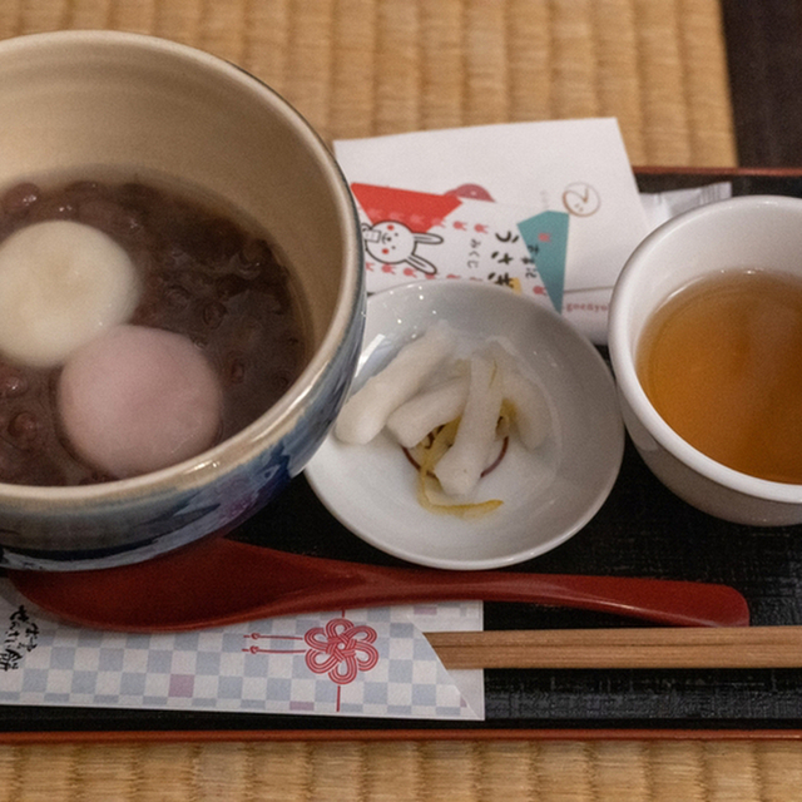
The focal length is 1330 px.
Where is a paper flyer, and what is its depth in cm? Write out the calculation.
Location: (500, 209)
Edges: (352, 192), (648, 227)
Size in pixels = √((648 - 352)² + (227 - 192)²) = 298 px
Real size ≈ 8.7 cm
Distance from the camera = focal length · real size / size in pixels = 1330 · 8.7 / 298 = 38.8 cm
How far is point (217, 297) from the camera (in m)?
0.304
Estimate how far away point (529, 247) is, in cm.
38.2
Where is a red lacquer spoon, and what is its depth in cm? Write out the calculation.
Location: (335, 588)
Edges: (14, 583), (746, 603)
Size in pixels = √((746 - 14)² + (603 - 583)²) = 732 px
Real size ≈ 17.4 cm
Distance from the camera = focal length · real size / size in pixels = 1330 · 17.4 / 732 = 31.6 cm
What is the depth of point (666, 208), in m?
0.389
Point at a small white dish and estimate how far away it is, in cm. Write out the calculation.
Location: (519, 476)
Edges: (371, 544), (582, 336)
Size in pixels = √((582 - 371)² + (544 - 336)²) = 296 px
Real size ≈ 7.6 cm
Distance from the camera = focal length · real size / size in pixels = 1330 · 7.6 / 296 = 34.1 cm
